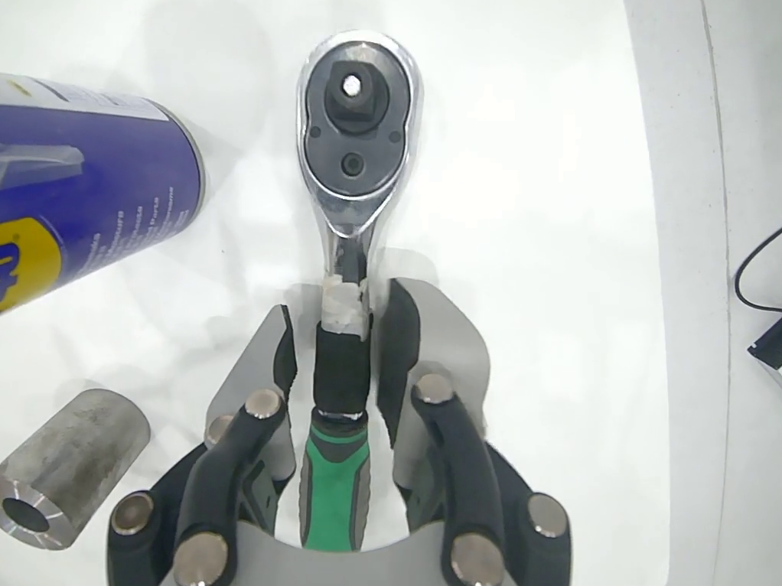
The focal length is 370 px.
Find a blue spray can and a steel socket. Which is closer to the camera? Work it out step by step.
Blue spray can: pixel (24, 211), depth ~ 5.8 cm
Steel socket: pixel (63, 469), depth ~ 12.6 cm
Compare the depths: 5.8 < 12.6
Closer: blue spray can
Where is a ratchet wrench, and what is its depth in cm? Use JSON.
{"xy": [356, 140], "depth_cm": 8.8}
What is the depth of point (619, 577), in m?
0.185
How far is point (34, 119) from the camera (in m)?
0.062
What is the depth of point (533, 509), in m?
0.068
